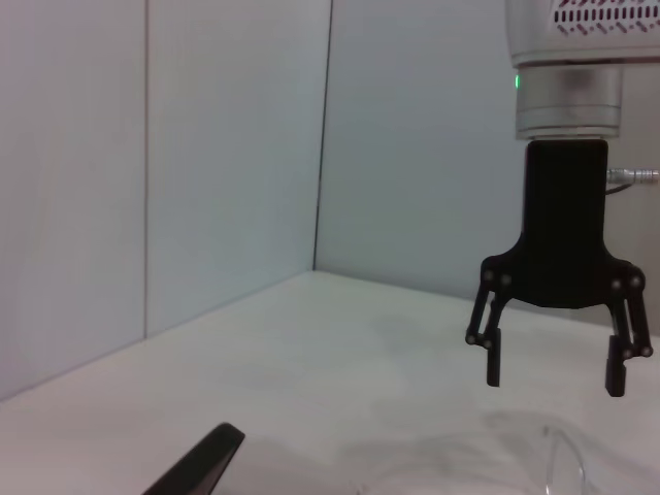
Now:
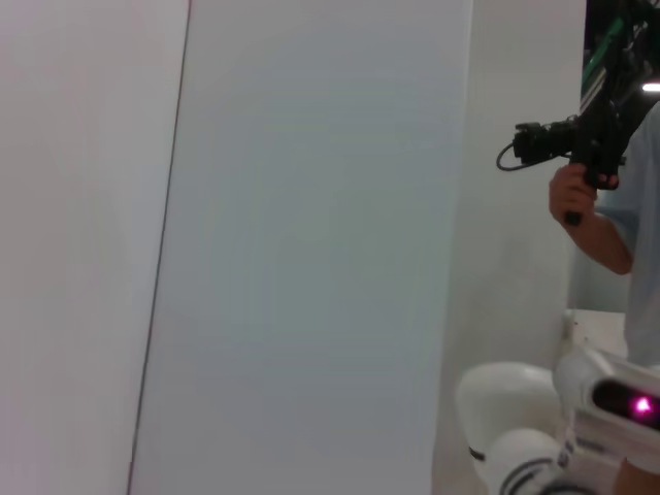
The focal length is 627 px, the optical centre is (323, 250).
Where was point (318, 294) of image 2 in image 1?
[476, 65]
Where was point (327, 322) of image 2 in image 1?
[485, 92]
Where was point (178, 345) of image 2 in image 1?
[349, 121]
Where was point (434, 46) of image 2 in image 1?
out of view
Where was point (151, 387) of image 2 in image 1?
[328, 158]
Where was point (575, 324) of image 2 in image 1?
out of view
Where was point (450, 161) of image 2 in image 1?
out of view
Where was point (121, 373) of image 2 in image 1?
[302, 144]
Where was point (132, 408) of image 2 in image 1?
[314, 175]
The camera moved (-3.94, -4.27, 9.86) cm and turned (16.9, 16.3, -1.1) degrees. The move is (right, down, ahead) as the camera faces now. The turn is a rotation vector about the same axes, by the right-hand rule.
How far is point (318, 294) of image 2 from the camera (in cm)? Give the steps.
Match in image 1: (476, 65)
Lens distortion: small
Without the rotation = (476, 65) rotated by (-16.9, -16.3, 1.1) degrees = (293, 260)
Shift in y = 260 - 294 = -34 px
Pixels from centre = 260 - 250 = 10 px
Depth = (focal length · move down - pixels from centre · move ahead) / shift = (627 · (-4.27) - 10 · 9.86) / (-34) = (-2677.29 - 98.6) / (-34) = -2775.89 / (-34) = 81.6 cm
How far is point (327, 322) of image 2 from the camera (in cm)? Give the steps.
Match in image 1: (485, 92)
Lens distortion: small
Without the rotation = (485, 92) rotated by (-16.9, -16.3, 1.1) degrees = (301, 285)
Shift in y = 285 - 322 = -37 px
Pixels from centre = 285 - 250 = 35 px
Depth = (focal length · move down - pixels from centre · move ahead) / shift = (627 · (-4.27) - 35 · 9.86) / (-37) = (-2677.29 - 345.1) / (-37) = -3022.39 / (-37) = 81.7 cm
